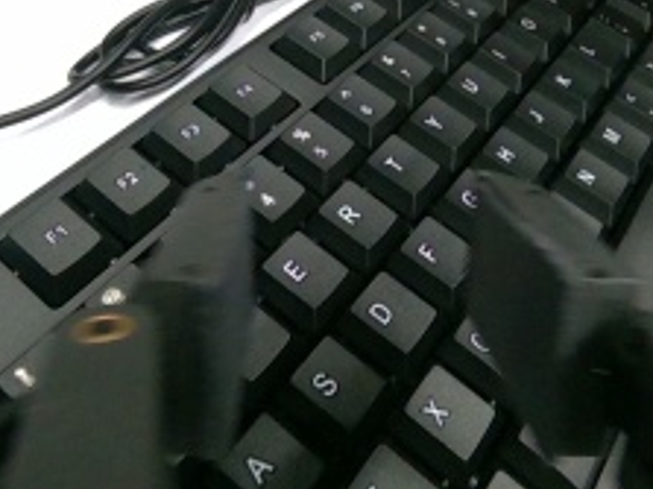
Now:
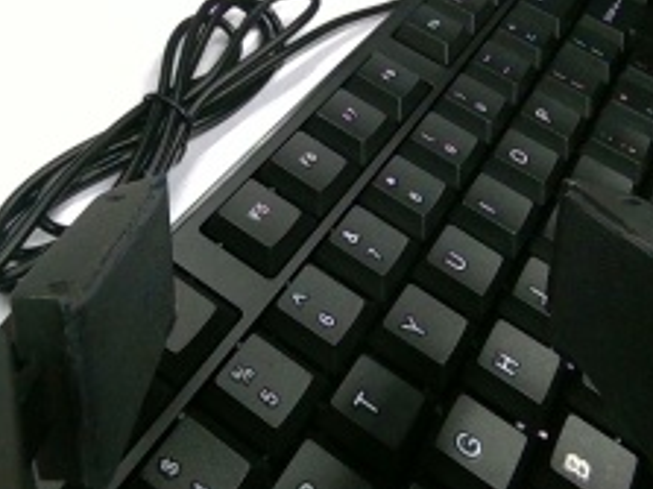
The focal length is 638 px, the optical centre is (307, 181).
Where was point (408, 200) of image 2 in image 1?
[433, 43]
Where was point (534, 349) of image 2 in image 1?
[527, 149]
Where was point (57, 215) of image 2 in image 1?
[149, 42]
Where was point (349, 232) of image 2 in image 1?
[385, 58]
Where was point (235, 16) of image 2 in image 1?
out of view
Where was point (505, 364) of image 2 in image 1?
[502, 156]
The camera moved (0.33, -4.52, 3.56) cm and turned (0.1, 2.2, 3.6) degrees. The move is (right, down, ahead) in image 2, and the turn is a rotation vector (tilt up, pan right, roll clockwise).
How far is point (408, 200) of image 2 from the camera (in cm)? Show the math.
Same point in image 1: (433, 43)
Lens distortion: small
With the camera's turn undone = (433, 43) rotated by (-0.1, -2.2, -3.6) degrees = (399, 38)
Disparity in y = 38 - 200 = -162 px
Pixels from centre = 38 - 181 = -143 px
Depth = (focal length × move down - pixels from centre × move ahead) / disparity = (638 × (-4.52) - (-143) × 3.56) / (-162) = (-2883.76 - (-509.08)) / (-162) = -2374.68 / (-162) = 14.7 cm
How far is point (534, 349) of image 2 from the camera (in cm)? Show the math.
Same point in image 1: (527, 149)
Lens distortion: small
With the camera's turn undone = (527, 149) rotated by (-0.1, -2.2, -3.6) degrees = (498, 138)
Disparity in y = 138 - 349 = -211 px
Pixels from centre = 138 - 181 = -43 px
Depth = (focal length × move down - pixels from centre × move ahead) / disparity = (638 × (-4.52) - (-43) × 3.56) / (-211) = (-2883.76 - (-153.08)) / (-211) = -2730.68 / (-211) = 12.9 cm
